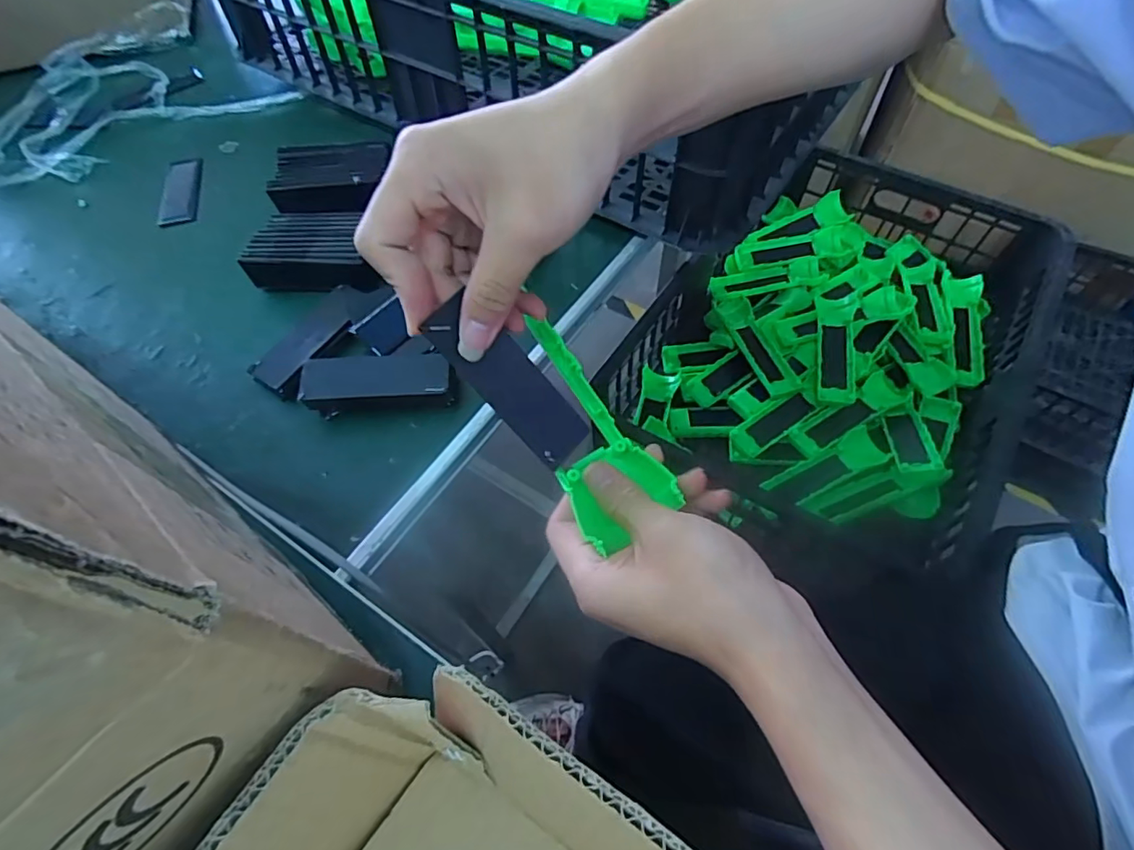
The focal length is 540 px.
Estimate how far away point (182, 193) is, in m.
0.48
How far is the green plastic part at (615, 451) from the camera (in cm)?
27.4
